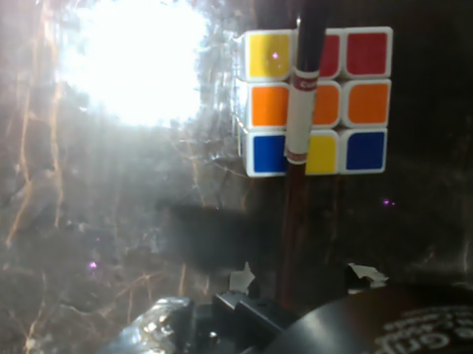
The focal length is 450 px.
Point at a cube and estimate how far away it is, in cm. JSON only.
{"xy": [362, 142], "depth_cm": 17.5}
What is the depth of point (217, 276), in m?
0.25
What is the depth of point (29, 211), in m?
0.23
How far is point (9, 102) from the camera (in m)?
0.22
